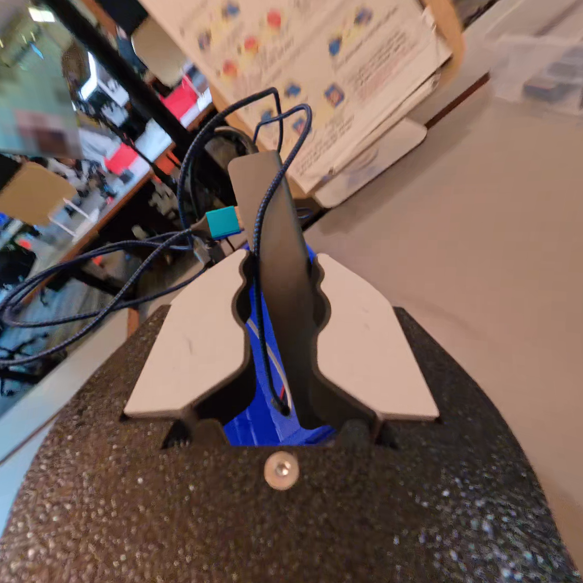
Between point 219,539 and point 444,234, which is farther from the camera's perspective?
point 444,234

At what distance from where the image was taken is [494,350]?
31.3 cm

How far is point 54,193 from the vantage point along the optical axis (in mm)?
1470

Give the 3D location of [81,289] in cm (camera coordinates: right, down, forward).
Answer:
(-251.3, -3.9, 326.0)

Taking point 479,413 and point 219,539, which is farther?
point 479,413

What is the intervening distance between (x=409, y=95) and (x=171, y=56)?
54.50 inches

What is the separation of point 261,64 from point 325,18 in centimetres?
10.5

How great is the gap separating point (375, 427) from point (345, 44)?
0.499 meters

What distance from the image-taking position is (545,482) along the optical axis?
10.00 inches

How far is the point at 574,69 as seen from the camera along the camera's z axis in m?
0.333

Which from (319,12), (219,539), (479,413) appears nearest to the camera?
(219,539)

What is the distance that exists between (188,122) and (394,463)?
5.571 ft

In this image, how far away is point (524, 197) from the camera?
1.202 feet

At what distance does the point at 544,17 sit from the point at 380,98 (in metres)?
0.275

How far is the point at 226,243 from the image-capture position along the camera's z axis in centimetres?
70.4

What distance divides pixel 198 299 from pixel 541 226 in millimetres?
422

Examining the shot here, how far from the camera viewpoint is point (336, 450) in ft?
0.177

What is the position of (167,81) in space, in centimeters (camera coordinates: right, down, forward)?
(-61.3, -104.0, 130.8)

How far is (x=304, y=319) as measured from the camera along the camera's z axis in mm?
134

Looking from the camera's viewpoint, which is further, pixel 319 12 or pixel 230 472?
pixel 319 12

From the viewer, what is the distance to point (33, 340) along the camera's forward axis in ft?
10.585

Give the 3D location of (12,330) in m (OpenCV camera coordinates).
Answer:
(-4.065, 0.557, 3.972)

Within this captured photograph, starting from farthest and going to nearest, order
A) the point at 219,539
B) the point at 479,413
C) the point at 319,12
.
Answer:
the point at 319,12 → the point at 479,413 → the point at 219,539
